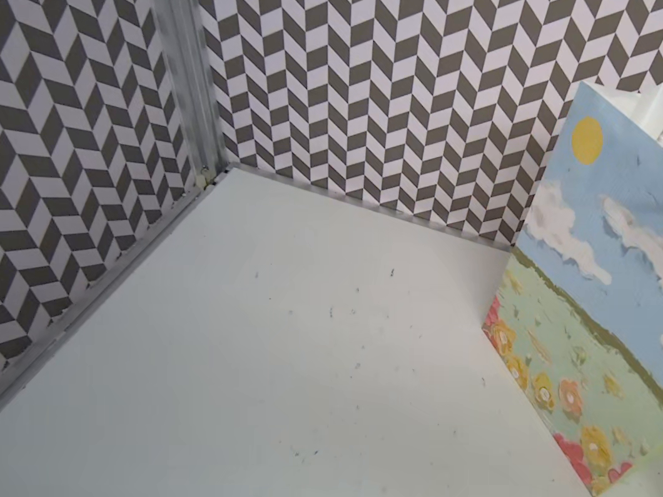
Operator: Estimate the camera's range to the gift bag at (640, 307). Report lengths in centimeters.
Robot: 24.9
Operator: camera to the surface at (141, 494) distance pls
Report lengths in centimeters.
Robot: 35.4
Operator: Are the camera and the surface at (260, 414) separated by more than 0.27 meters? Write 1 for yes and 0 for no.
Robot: 1
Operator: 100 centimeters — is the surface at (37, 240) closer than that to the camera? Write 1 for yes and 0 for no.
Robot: 1
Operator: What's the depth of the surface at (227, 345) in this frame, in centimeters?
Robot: 44.9
